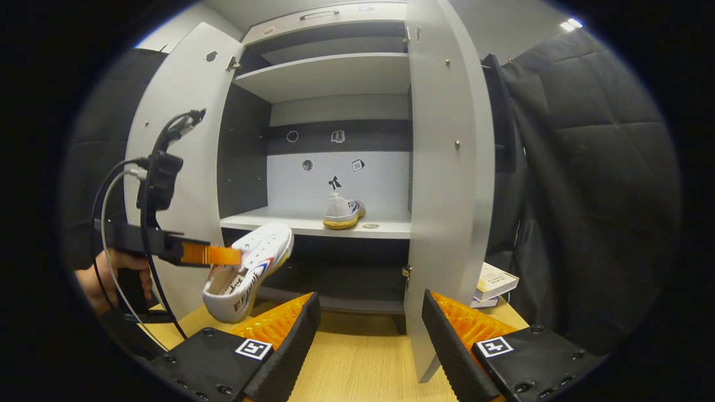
So how far is the spot at pixel (287, 181) from the spot at pixel (475, 220) (cm)? Answer: 65.5 centimetres
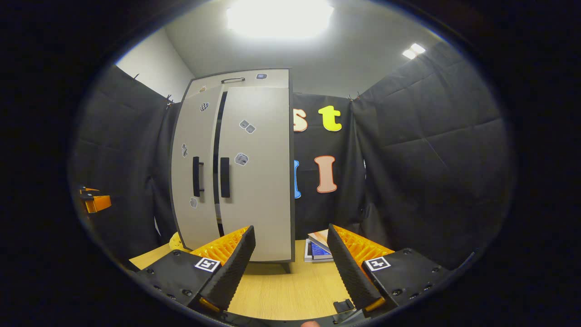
So how far is the spot at pixel (283, 101) from the cabinet at (254, 172) (cm)? Answer: 31.5 centimetres
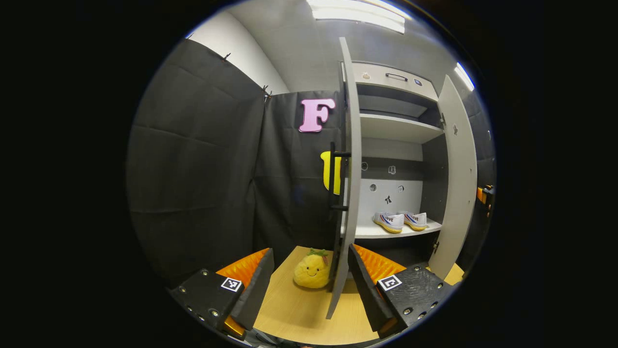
So how far is the plush toy at (312, 271) from the pale shoe cabinet at (393, 129) (cm)? Answer: 80.9 centimetres
